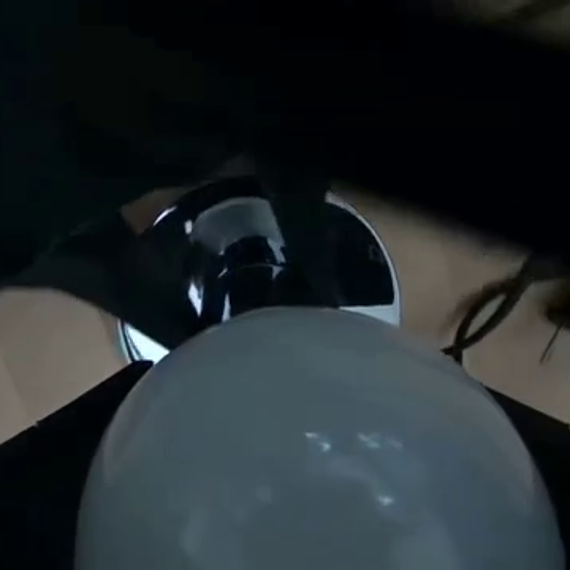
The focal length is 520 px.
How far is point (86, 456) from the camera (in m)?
0.068
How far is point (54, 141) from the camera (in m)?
0.060
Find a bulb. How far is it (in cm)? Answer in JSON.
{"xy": [317, 452], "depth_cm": 5.8}
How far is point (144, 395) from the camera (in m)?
0.069
